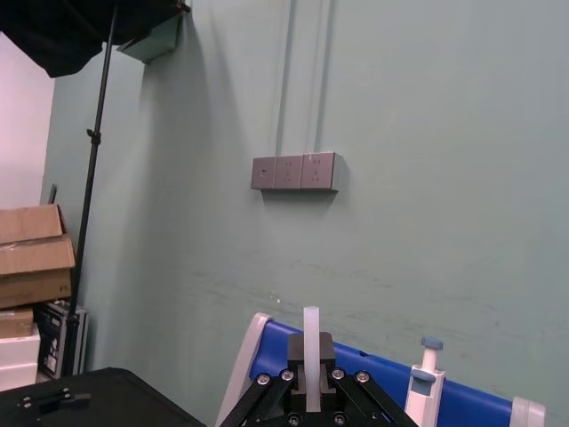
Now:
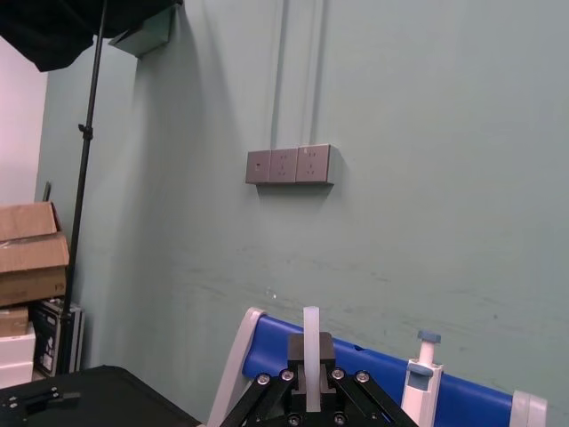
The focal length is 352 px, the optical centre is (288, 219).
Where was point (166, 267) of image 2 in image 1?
[171, 270]
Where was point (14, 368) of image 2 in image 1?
[18, 369]
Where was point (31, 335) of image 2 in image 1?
[36, 337]
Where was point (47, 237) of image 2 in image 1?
[53, 239]
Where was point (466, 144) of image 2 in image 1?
[468, 154]
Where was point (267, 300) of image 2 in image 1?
[271, 304]
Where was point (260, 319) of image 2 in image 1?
[267, 324]
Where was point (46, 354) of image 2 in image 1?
[50, 355]
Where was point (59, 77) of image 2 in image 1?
[66, 81]
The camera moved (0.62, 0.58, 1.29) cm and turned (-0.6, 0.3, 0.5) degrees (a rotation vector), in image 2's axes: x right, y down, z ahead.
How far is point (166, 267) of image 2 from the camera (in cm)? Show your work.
Match in image 1: (171, 270)
Lens distortion: small
Corrected for the turn = (171, 270) rotated by (0.6, -0.3, -0.5) degrees = (170, 267)
Shift in x = 170 - 166 = 4 px, too small to triangulate
Depth by eye ≈ 122.5 cm
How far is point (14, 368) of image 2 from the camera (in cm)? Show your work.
Match in image 1: (18, 369)
Lens distortion: small
Corrected for the turn = (18, 369) rotated by (0.6, -0.3, -0.5) degrees = (18, 368)
Shift in x = 18 - 14 = 4 px, too small to triangulate
Depth by eye ≈ 142.2 cm
